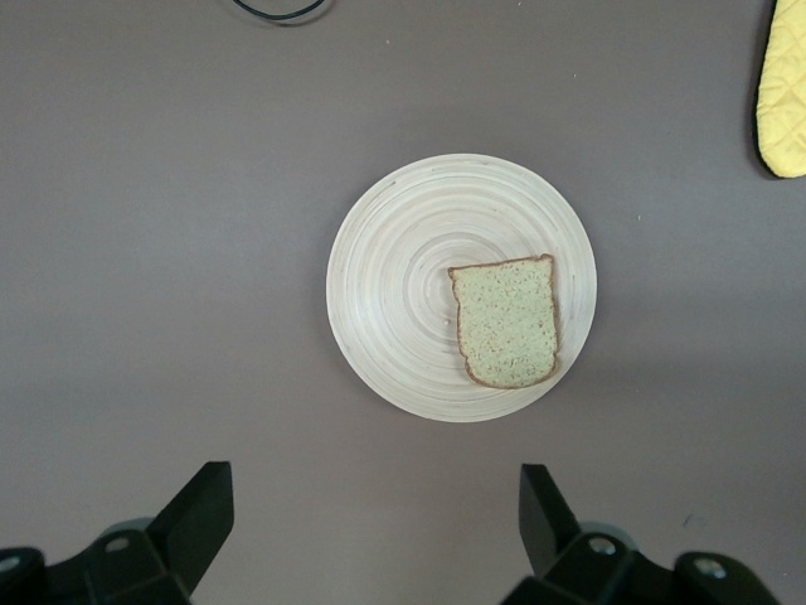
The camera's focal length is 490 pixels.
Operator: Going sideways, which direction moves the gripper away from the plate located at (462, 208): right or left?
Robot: left
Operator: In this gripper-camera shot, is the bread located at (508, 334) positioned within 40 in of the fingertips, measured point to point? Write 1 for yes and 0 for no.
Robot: 1
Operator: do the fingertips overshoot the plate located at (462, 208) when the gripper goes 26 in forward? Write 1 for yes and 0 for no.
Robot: 1
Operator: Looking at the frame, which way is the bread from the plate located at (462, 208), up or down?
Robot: down
